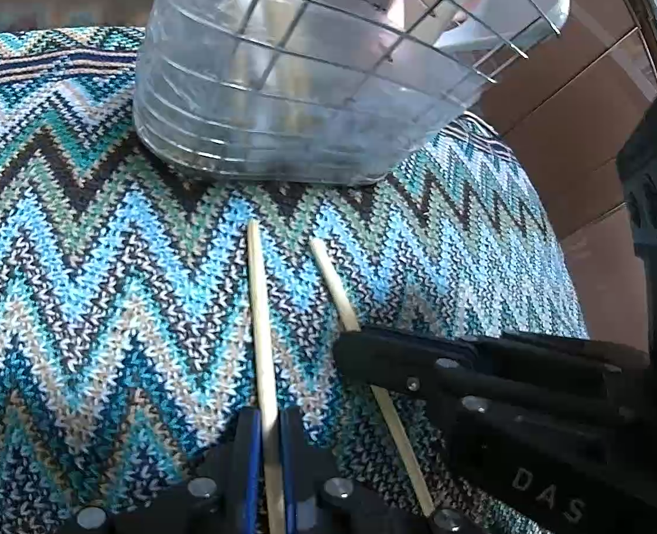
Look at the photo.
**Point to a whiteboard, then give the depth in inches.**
not in the image

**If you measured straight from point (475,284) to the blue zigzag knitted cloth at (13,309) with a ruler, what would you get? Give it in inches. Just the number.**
9.0

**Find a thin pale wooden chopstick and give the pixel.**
(264,332)

